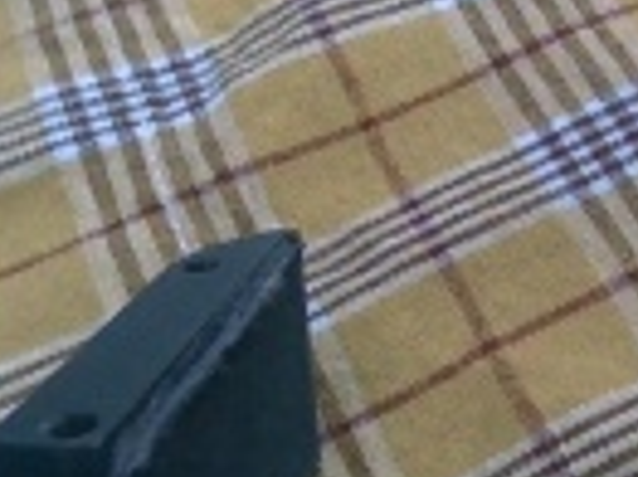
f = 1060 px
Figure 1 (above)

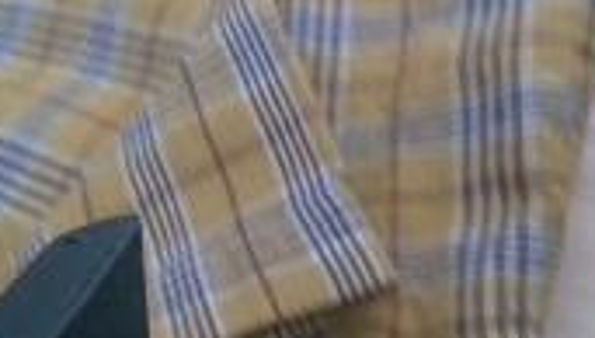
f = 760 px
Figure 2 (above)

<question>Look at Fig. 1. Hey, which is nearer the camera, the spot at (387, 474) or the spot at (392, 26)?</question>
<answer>The spot at (387, 474)</answer>
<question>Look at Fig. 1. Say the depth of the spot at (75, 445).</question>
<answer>67mm</answer>
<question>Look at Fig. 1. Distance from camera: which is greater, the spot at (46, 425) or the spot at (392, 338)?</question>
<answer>The spot at (392, 338)</answer>
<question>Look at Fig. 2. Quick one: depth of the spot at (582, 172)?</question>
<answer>180mm</answer>
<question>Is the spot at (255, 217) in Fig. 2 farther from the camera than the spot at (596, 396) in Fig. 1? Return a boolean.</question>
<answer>True</answer>
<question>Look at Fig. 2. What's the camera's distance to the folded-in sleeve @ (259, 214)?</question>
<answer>163mm</answer>
